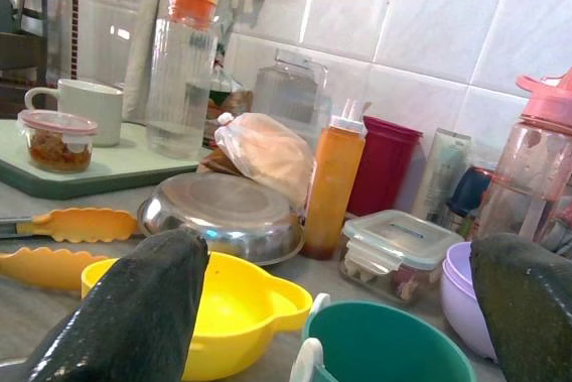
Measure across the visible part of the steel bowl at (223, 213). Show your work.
Actual size ≈ 16.5 cm
Edge pixels: (152, 194), (302, 235)
Size in pixels = √((302 - 152)² + (235 - 194)²) = 156 px
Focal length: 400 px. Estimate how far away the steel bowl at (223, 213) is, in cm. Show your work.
Depth = focal length × actual size / size in pixels = 400 × 16.5 / 156 = 42.3 cm
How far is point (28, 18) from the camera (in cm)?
111.7
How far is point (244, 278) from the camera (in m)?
0.309
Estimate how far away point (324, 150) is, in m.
0.458
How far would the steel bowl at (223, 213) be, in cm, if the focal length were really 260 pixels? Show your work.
Depth = focal length × actual size / size in pixels = 260 × 16.5 / 156 = 27.5 cm
